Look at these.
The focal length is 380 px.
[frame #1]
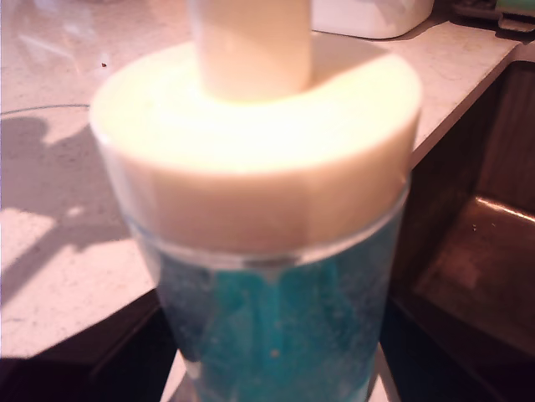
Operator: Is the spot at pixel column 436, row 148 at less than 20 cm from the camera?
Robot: No
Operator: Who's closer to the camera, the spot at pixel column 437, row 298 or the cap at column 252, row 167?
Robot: The cap at column 252, row 167
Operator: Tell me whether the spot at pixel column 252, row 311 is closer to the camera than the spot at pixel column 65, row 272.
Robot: Yes
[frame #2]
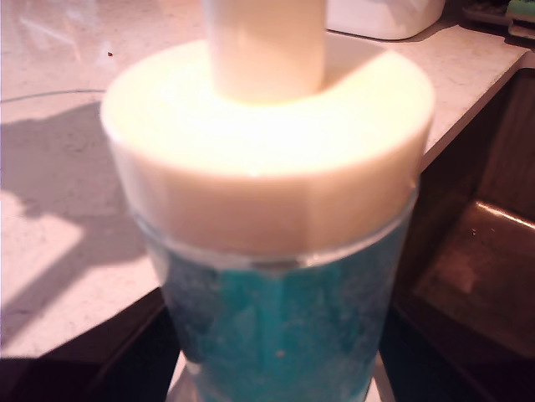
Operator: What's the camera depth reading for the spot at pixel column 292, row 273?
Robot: About 6.5 cm
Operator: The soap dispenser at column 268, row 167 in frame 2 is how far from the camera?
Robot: About 5.5 cm
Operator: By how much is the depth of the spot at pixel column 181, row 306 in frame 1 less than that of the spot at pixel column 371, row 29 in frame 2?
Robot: 34.0 cm
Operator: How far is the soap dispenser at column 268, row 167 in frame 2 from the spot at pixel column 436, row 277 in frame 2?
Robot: About 44.6 cm
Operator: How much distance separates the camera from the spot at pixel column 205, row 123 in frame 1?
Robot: About 6.8 cm
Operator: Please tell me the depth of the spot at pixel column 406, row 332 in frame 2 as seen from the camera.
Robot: About 9.9 cm
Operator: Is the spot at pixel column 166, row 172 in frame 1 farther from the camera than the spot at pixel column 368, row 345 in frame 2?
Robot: No
